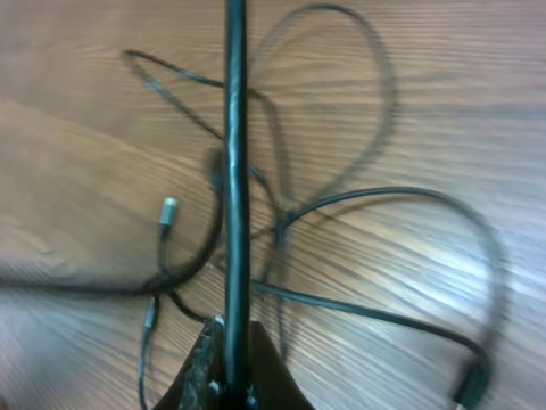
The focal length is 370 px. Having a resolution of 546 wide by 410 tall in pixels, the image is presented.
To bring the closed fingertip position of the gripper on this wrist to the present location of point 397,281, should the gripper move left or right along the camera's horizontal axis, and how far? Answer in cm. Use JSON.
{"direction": "right", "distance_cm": 9.2}

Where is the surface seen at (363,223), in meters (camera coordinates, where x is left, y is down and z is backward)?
(-0.066, 0.014, -0.277)

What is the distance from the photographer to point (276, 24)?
0.365 meters

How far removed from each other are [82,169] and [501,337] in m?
0.463

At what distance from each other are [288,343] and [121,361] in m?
0.181

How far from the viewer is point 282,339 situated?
11.09 inches

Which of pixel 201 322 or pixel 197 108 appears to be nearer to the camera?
pixel 201 322

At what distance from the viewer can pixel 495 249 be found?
0.236 metres

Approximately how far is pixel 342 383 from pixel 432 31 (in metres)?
0.267

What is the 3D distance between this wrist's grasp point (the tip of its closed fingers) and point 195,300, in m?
0.246

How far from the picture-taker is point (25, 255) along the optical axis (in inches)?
18.58

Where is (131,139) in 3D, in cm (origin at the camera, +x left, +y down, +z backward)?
(16.9, -7.8, -42.7)

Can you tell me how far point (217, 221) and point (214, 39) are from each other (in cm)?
21.0

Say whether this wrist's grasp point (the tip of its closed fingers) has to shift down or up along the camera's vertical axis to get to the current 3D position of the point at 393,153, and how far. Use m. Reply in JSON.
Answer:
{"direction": "up", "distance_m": 0.073}

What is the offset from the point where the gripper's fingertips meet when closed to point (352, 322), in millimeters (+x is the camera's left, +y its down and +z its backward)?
(-63, 48, -168)

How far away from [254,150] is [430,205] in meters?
0.156

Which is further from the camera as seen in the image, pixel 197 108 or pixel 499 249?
pixel 197 108

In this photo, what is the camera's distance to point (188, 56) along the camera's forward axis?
1.370ft

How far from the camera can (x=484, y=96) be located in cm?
26.1

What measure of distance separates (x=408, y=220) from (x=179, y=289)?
207 millimetres

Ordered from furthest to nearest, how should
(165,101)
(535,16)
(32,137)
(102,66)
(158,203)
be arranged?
1. (32,137)
2. (102,66)
3. (165,101)
4. (158,203)
5. (535,16)

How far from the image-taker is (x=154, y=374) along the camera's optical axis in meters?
0.328

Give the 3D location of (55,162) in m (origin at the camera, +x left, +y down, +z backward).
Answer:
(0.307, -0.060, -0.495)

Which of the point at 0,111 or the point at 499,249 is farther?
the point at 0,111

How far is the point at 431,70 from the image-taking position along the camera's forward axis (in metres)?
0.283

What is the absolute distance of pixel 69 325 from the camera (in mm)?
396

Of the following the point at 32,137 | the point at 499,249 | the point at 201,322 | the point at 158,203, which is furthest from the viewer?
the point at 32,137
